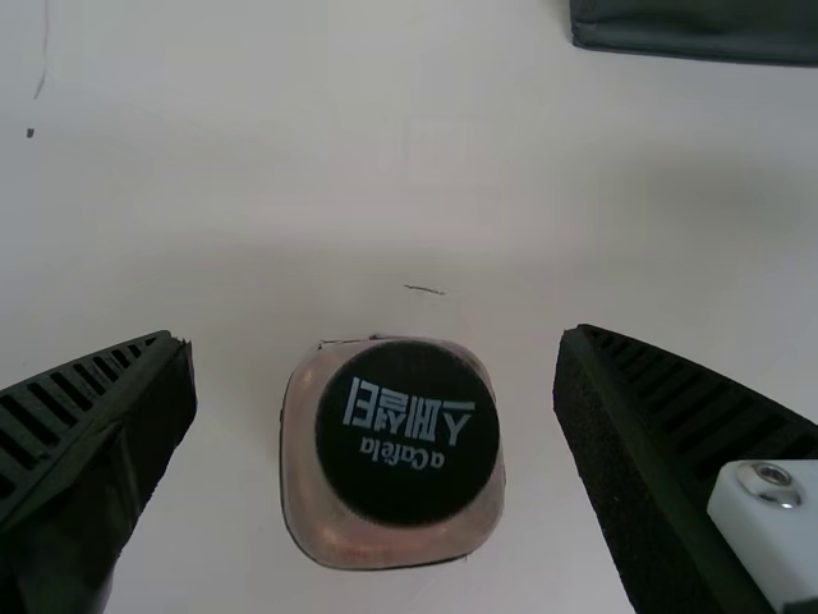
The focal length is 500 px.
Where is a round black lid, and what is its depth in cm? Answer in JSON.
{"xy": [407, 429], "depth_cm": 10.0}
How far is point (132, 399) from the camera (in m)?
0.09
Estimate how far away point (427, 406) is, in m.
0.10
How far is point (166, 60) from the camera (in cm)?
32.6
